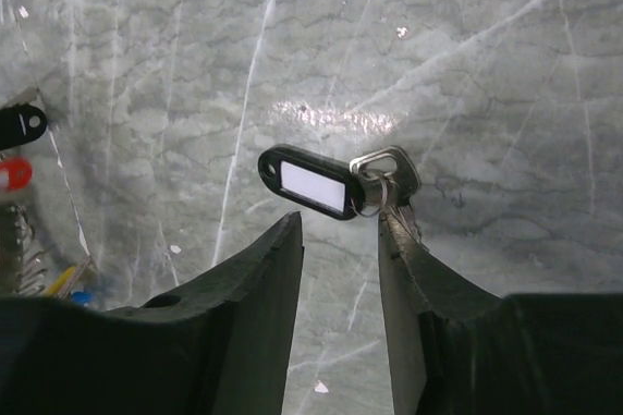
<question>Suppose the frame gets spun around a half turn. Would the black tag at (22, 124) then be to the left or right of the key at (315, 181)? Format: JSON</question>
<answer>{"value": "right"}</answer>
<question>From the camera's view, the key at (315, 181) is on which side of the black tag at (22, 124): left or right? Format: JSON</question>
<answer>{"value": "right"}</answer>
